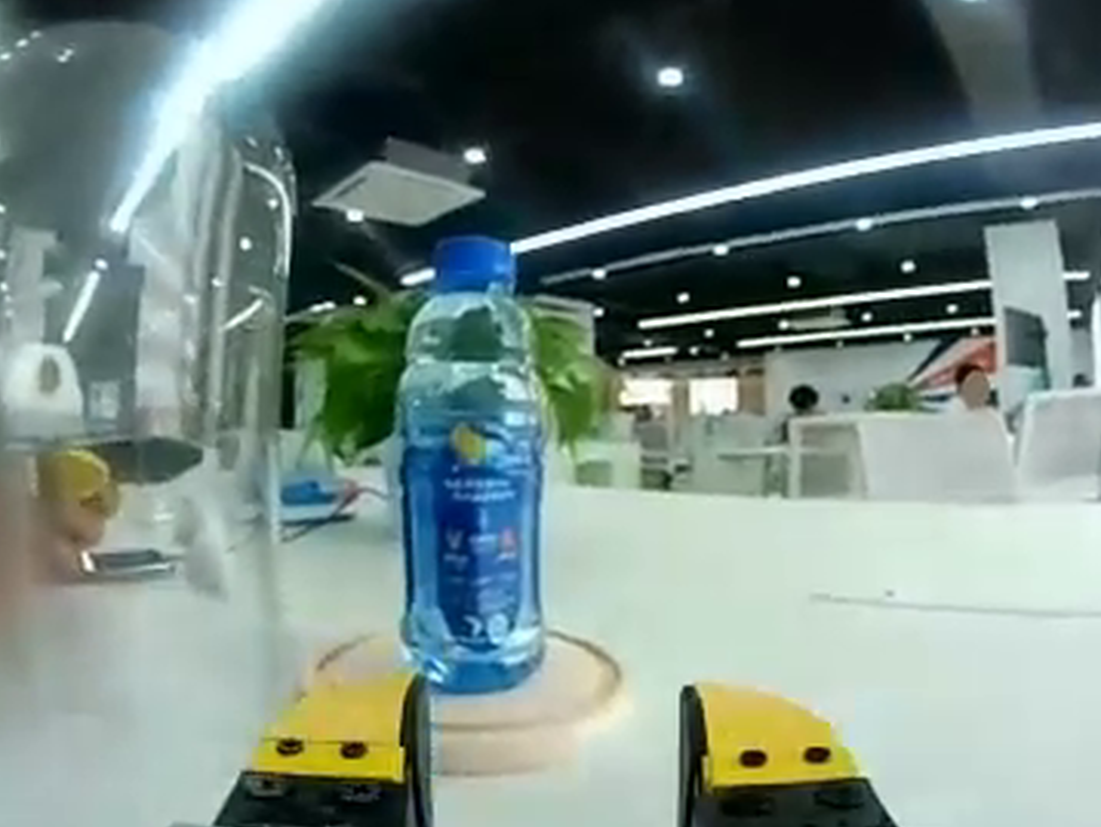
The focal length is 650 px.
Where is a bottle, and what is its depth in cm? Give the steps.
Position in the image: (469, 398)
Opposite edges: (401, 464), (542, 464)
Size in the image = 542 - 401 = 141 px
Physical size ≈ 6.2 cm
Depth = focal length × physical size / size in the image = 650 × 6.2 / 141 = 28.6 cm
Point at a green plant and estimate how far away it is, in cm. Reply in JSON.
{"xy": [355, 345], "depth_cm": 59.6}
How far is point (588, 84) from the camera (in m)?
3.286
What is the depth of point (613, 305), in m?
5.582
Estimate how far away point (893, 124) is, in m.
3.393
